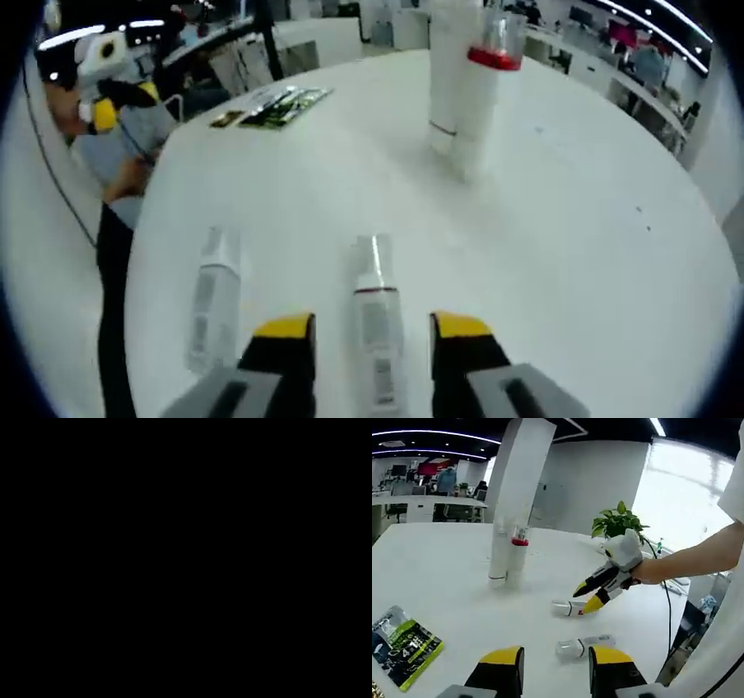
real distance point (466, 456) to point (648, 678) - 6.58 meters
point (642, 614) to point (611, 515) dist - 0.92 meters
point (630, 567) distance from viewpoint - 0.35 meters
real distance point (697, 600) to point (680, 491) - 1.48 meters
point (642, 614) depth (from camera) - 0.47 meters
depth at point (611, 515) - 1.23 meters
